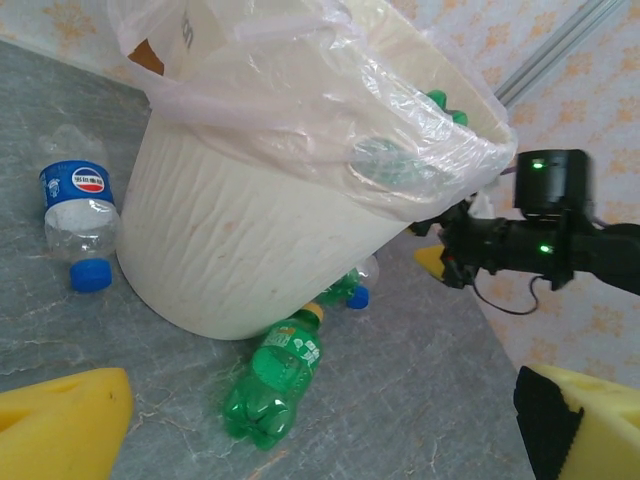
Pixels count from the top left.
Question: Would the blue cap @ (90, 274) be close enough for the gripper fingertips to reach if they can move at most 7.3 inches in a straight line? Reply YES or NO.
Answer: NO

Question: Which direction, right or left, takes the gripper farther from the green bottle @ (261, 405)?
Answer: Right

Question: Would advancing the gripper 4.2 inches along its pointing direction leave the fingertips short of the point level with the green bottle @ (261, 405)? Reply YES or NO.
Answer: YES

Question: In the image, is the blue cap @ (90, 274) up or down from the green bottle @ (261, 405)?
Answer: Up

